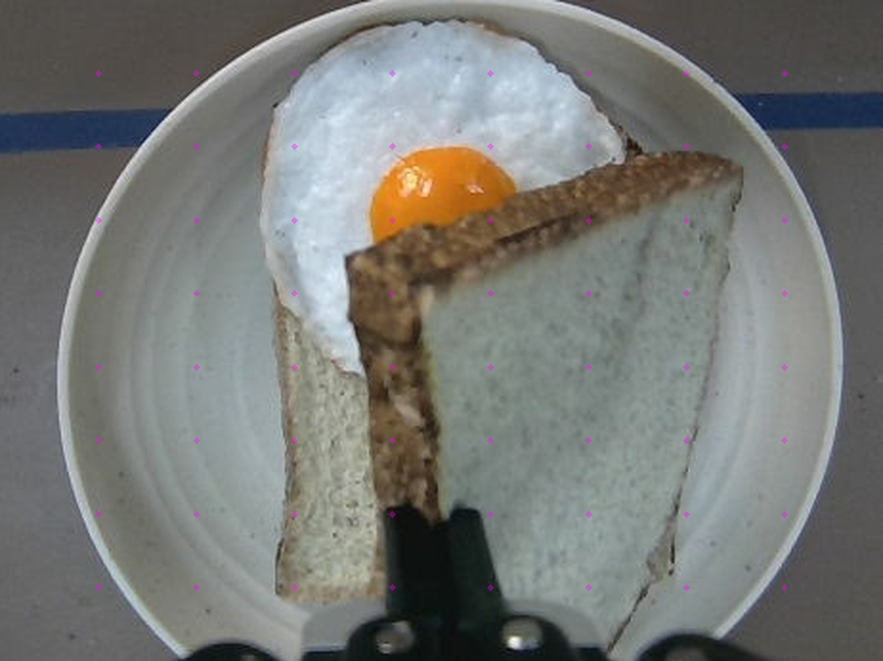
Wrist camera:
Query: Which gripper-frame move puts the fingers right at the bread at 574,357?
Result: Right: 24 millimeters, up: 39 millimeters, back: 4 millimeters.
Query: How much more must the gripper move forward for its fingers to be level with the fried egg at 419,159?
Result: 58 millimeters.
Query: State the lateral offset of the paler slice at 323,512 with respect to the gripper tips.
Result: Left: 23 millimeters.
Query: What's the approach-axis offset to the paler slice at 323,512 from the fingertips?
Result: 72 millimeters.
